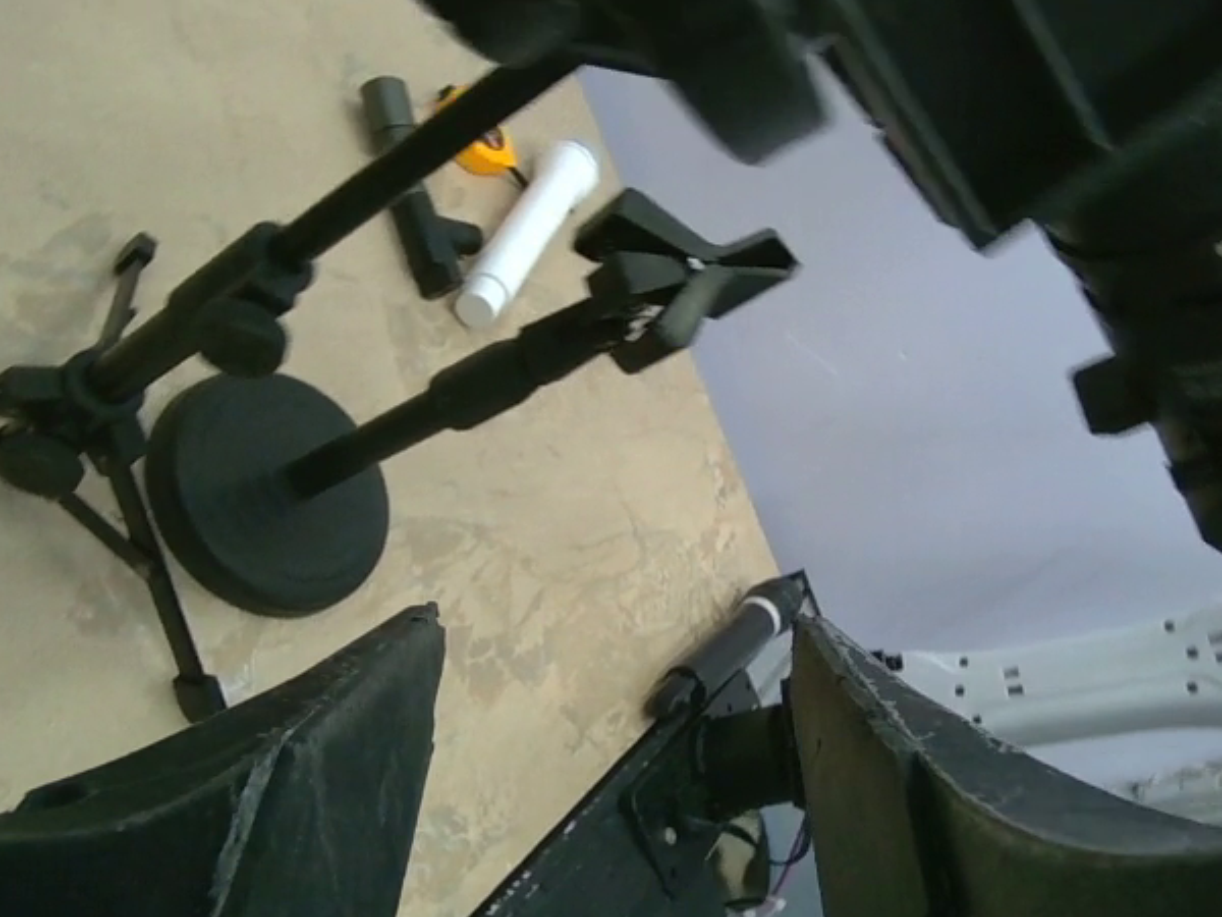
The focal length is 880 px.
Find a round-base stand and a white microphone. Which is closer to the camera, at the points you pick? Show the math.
Round-base stand: pixel (267, 494), depth ~ 36.0 cm
White microphone: pixel (526, 202), depth ~ 60.5 cm
Comparison: 36.0 < 60.5
Closer: round-base stand
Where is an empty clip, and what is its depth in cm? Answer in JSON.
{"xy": [685, 274], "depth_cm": 26.8}
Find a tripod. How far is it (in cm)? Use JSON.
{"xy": [74, 406], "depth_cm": 24.6}
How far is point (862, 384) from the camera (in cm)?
78.8
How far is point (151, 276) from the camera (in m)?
0.366
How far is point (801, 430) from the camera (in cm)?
82.0
